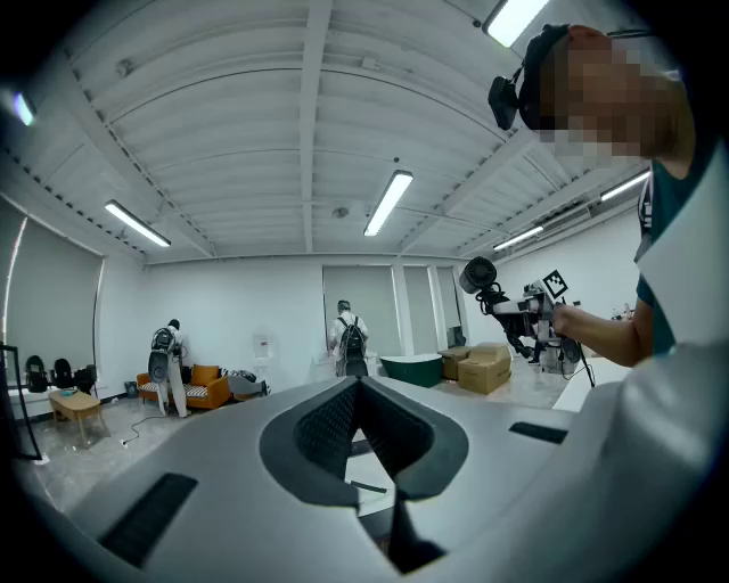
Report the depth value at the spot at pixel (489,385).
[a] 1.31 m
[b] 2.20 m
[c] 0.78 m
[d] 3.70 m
b
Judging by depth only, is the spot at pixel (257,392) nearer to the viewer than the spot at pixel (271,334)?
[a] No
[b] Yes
b
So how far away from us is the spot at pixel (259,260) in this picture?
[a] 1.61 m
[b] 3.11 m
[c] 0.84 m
b
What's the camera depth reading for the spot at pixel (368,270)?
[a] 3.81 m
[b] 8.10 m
a
